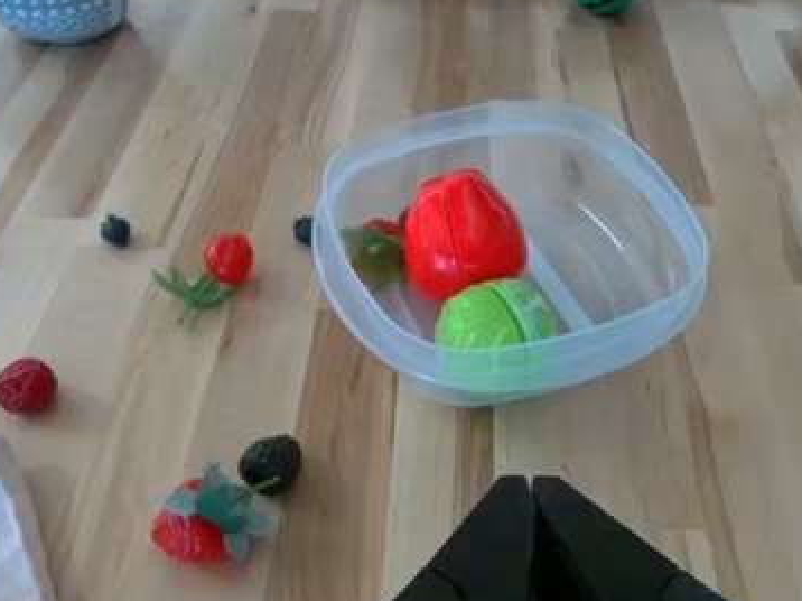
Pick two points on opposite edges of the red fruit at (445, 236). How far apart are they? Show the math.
Actual size ≈ 5.6 cm
Edges: (401, 252), (513, 213)
Size in the image = √((513 - 401)² + (252 - 213)²) = 119 px
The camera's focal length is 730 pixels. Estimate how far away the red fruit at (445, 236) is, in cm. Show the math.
Depth = focal length × actual size / size in the image = 730 × 5.6 / 119 = 34.4 cm
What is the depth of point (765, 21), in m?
0.57
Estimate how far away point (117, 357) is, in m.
0.34
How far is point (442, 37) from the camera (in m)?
0.54
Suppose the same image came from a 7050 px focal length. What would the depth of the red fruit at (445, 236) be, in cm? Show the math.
Depth = focal length × actual size / size in the image = 7050 × 5.6 / 119 = 331.8 cm
